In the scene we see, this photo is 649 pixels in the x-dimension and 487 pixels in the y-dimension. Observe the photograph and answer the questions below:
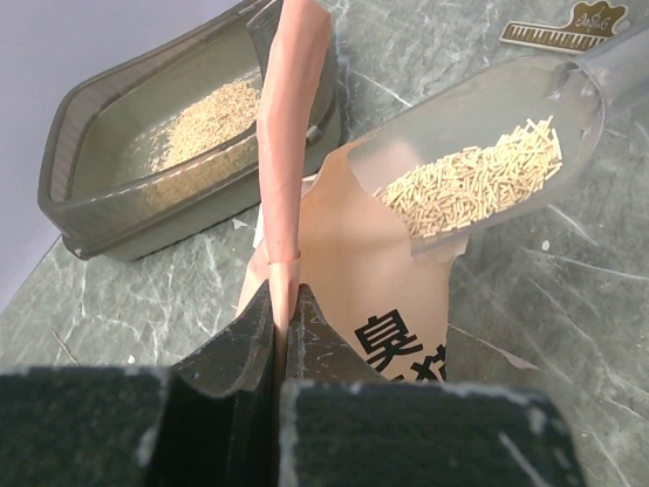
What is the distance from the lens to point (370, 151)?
20.1 centimetres

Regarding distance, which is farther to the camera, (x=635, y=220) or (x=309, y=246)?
(x=635, y=220)

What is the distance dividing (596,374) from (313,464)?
0.315m

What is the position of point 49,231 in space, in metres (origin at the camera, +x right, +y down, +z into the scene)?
(-0.397, -0.018, 0.645)

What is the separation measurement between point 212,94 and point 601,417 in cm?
55.3

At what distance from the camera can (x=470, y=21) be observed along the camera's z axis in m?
0.479

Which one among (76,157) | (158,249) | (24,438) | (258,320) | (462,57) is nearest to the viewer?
(24,438)

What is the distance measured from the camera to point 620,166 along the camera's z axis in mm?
341

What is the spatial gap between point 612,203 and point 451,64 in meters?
0.214

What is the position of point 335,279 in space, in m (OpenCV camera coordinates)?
(0.004, 0.013, 0.167)

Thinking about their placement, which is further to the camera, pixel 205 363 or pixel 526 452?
pixel 205 363

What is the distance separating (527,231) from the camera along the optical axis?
34.9cm

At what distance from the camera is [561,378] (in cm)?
29.5

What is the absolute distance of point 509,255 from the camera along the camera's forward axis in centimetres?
34.7

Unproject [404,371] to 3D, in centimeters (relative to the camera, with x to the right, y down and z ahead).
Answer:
(3.2, 5.1, 18.3)

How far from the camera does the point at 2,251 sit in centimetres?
60.9

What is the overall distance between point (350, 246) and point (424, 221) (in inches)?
1.53

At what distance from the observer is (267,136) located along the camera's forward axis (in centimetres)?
11.4

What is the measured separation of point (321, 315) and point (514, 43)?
0.423 meters

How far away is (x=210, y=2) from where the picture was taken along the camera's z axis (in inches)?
28.15

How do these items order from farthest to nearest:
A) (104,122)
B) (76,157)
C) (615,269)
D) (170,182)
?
(104,122), (76,157), (170,182), (615,269)

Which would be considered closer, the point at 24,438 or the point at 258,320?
the point at 24,438

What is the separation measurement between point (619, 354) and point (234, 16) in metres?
0.506
